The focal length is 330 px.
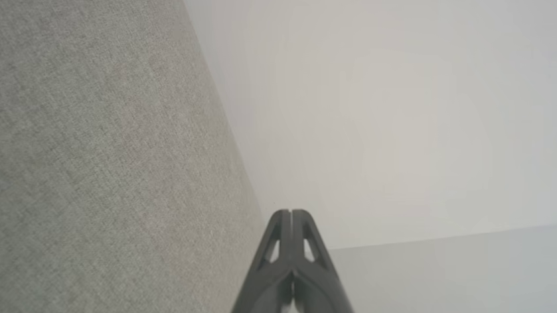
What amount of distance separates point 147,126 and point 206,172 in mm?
83

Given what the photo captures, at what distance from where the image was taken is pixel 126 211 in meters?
0.196

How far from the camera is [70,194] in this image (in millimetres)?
164

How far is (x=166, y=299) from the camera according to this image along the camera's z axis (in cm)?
21.4

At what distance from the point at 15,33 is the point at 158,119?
10.3 centimetres

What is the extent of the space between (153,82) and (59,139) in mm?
99

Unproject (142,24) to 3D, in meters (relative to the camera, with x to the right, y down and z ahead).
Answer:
(-0.102, -0.100, 0.255)

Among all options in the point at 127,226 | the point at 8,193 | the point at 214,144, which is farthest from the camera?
the point at 214,144

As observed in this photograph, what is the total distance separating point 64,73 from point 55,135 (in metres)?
0.035

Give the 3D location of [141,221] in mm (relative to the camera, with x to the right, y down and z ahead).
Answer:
(-84, 40, 207)

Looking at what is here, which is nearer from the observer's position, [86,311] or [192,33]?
[86,311]

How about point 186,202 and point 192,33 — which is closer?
point 186,202

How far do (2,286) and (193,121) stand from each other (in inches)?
7.53

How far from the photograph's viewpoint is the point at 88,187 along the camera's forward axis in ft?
0.575

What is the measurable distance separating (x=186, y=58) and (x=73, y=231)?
206 millimetres

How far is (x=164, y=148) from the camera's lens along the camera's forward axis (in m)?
0.244

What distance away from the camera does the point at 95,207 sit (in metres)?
0.177

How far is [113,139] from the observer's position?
0.199m

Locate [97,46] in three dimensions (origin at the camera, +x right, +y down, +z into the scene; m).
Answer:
(-0.108, -0.066, 0.202)

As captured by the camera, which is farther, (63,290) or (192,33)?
(192,33)

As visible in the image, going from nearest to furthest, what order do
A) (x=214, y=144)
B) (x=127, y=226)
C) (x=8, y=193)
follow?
(x=8, y=193)
(x=127, y=226)
(x=214, y=144)

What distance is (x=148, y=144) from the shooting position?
227 millimetres

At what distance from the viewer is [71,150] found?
0.170m
